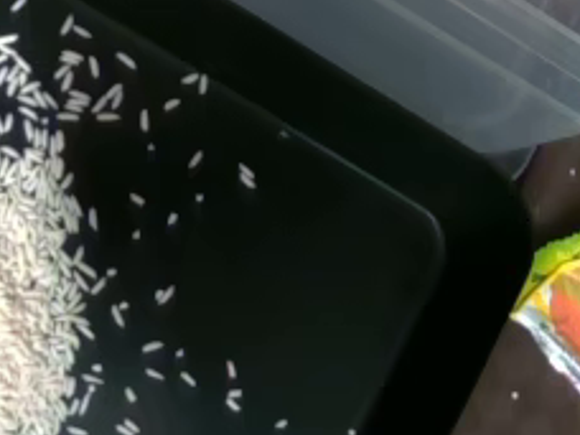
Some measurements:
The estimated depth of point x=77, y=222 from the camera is 0.259 meters.
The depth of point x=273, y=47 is 0.258 meters.
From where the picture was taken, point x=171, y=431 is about 0.261 meters away.
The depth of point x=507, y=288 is 0.262 meters.
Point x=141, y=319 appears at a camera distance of 0.261 meters.
